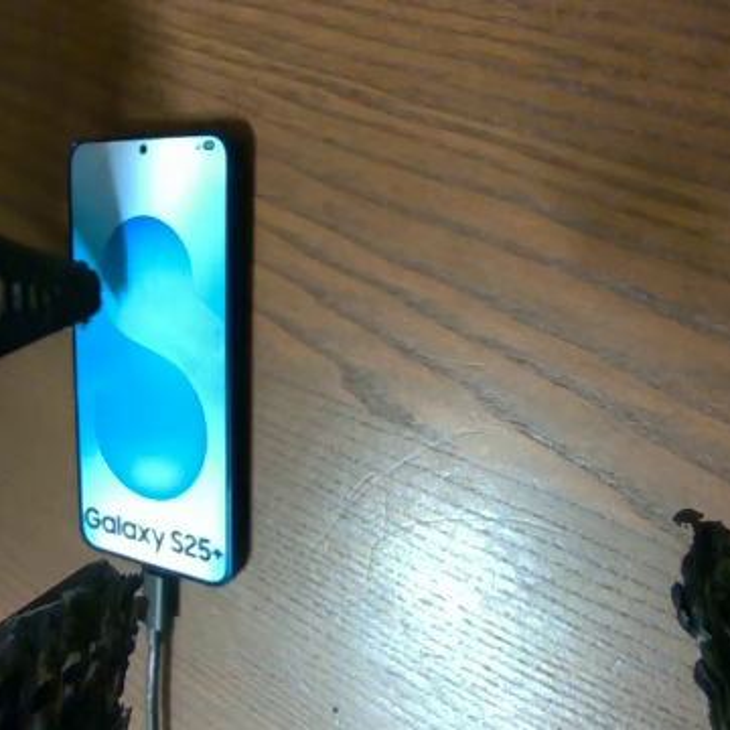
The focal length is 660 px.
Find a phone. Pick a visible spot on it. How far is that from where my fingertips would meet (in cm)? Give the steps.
Where the fingertips would meet: pixel (379, 603), depth ~ 9.5 cm
Phone: pixel (159, 185), depth ~ 22.4 cm
Forward = object depth - fingertip depth = 22.4 - 9.5 = 12.9 cm
Right of the fingertips ~ -7.6 cm
Down from the fingertips ~ -9.5 cm
Total distance = sqrt(forward**2 + right**2 + down**2) = sqrt(12.9**2 + (-7.6)**2 + (-9.5)**2) = 17.7 cm
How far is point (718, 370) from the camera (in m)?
0.169
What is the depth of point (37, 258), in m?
0.212
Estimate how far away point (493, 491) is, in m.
0.198
